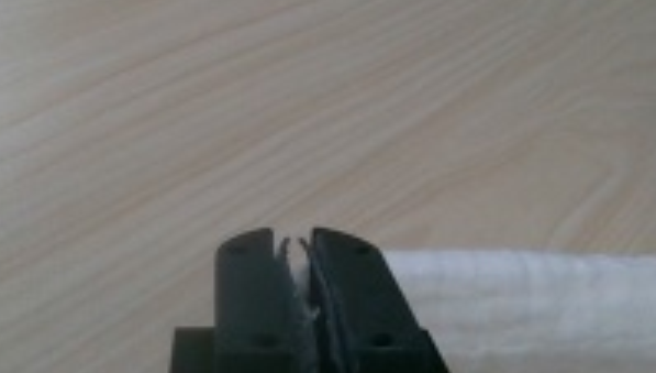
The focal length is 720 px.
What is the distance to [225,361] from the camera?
7.5 centimetres

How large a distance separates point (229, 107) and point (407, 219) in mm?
71

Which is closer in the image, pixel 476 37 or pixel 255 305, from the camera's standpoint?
pixel 255 305

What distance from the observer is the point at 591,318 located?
0.192 meters

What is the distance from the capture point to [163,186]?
211 millimetres

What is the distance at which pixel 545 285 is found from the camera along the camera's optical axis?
19.2cm

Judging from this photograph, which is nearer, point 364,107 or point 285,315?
point 285,315

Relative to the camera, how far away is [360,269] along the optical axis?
0.095 m

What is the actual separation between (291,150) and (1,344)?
0.113 metres

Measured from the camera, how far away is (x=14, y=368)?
157 millimetres

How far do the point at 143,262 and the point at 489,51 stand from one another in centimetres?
18.7

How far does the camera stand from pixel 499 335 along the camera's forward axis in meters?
0.191

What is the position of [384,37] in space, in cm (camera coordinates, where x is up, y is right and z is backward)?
(6.0, 2.1, -30.1)

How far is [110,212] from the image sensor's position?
0.198m

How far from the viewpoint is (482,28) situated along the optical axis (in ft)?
1.072

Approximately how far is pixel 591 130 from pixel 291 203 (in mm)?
132

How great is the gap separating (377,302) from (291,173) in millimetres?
144

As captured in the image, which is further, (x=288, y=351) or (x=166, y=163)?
(x=166, y=163)

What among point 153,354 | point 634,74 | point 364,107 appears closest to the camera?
point 153,354

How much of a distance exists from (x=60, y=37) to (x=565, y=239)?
184mm

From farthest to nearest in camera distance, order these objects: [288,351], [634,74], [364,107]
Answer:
[634,74]
[364,107]
[288,351]

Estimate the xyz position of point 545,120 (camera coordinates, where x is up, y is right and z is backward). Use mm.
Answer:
(24, 80, -286)

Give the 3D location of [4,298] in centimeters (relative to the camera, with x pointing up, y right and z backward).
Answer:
(-2.8, -8.1, -16.9)
